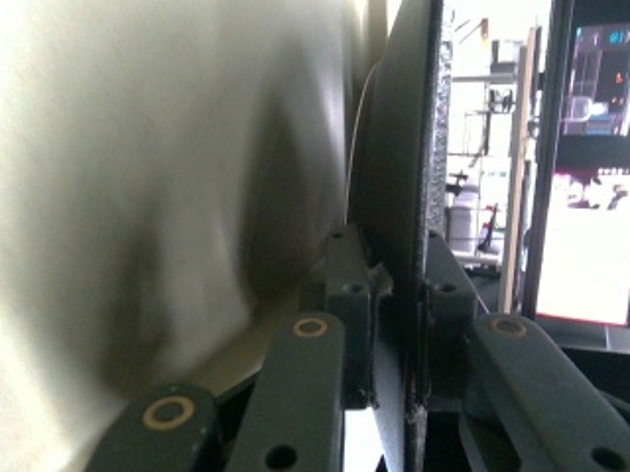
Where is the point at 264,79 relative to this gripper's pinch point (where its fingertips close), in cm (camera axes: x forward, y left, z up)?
(3.2, 3.3, 5.9)

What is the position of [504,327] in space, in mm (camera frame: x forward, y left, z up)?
(69, -31, -15)

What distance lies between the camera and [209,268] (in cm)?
13.2

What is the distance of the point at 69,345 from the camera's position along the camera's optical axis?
0.303 feet

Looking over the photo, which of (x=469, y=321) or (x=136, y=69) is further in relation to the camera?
(x=136, y=69)

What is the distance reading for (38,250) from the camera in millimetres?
83

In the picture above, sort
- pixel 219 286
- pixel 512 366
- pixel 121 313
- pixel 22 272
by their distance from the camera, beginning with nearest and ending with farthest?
1. pixel 512 366
2. pixel 22 272
3. pixel 121 313
4. pixel 219 286

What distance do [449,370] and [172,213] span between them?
0.079m

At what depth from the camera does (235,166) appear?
0.446 feet

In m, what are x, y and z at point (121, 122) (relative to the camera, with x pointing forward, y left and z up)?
(0.097, 0.042, 0.025)

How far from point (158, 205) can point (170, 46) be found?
0.039m

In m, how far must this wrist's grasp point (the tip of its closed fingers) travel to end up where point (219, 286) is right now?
0.054

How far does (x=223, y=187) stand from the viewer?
132 mm

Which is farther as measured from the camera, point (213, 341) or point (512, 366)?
point (213, 341)

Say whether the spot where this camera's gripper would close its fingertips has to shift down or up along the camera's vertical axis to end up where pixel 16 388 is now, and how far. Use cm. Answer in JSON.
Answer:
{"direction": "down", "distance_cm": 2.2}

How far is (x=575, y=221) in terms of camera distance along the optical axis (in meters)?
1.592

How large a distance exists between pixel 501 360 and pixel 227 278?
0.097 metres

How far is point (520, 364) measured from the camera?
6.0 cm

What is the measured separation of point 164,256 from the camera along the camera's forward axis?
0.115 metres

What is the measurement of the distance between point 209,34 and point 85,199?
0.056 metres

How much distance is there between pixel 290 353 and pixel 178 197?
0.066 metres

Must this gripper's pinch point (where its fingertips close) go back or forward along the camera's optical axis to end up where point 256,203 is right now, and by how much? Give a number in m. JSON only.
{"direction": "forward", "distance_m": 0.038}

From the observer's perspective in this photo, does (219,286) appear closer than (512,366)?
No

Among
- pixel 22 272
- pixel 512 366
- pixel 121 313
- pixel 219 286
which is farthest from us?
pixel 219 286

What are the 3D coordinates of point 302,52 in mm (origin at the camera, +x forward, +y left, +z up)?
(163, 5, 70)

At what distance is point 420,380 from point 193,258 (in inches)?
2.89

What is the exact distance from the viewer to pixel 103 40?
0.090 metres
